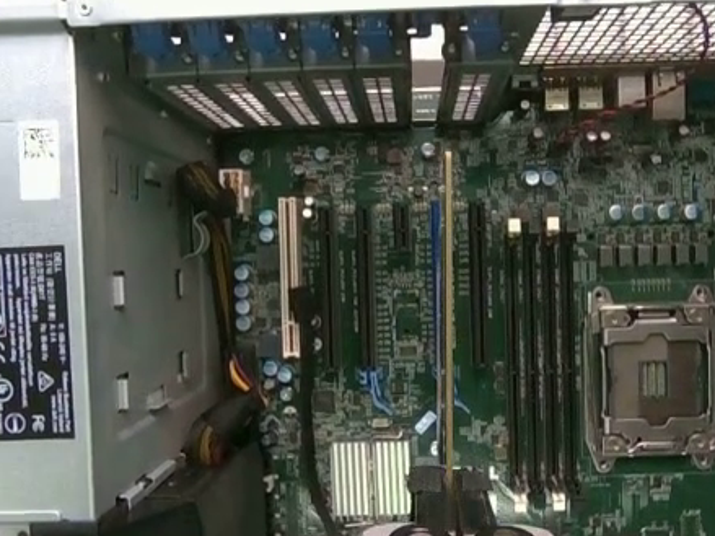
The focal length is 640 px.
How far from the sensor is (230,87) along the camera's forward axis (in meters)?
0.273

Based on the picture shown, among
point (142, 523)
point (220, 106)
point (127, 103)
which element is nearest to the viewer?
point (142, 523)

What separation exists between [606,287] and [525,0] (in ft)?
0.632

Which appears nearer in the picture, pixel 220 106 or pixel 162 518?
pixel 162 518

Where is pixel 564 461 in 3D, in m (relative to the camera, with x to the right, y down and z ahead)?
(0.115, 0.108, 0.346)

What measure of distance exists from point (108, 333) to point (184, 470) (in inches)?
3.27

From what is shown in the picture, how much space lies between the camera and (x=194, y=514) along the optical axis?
25.0cm

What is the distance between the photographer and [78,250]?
0.221 metres

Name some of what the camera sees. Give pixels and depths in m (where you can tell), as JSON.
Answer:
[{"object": "ram", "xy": [448, 300]}, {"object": "empty CPU socket", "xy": [652, 373], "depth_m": 0.341}, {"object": "motherboard", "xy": [660, 186], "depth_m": 0.343}]

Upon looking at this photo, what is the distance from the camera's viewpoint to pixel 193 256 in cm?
32.7

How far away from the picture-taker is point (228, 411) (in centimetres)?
30.0

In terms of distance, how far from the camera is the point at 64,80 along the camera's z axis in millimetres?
221

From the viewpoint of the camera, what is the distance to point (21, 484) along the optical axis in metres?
0.224

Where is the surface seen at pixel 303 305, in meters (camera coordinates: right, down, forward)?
(-0.028, 0.020, 0.342)

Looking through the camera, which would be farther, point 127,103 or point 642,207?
point 642,207

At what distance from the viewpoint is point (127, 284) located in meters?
0.255

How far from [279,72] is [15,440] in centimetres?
16.2

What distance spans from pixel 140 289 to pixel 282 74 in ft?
0.341
